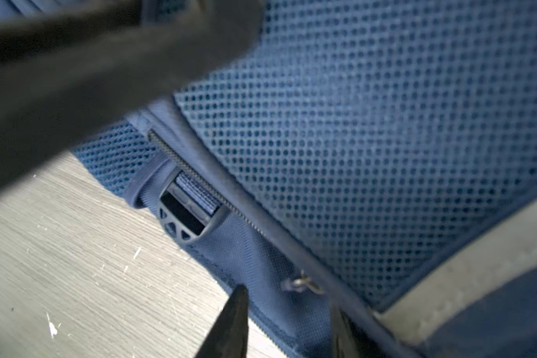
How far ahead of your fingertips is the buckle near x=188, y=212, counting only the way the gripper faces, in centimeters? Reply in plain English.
The along-axis distance from the fingertips to the buckle near x=188, y=212 works out to 3 centimeters.
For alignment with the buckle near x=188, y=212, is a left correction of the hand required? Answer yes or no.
yes
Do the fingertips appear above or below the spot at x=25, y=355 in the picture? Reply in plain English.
The fingertips appear above the spot at x=25, y=355 in the picture.
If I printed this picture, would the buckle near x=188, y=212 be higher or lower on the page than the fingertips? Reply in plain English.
The buckle near x=188, y=212 is higher in the picture.
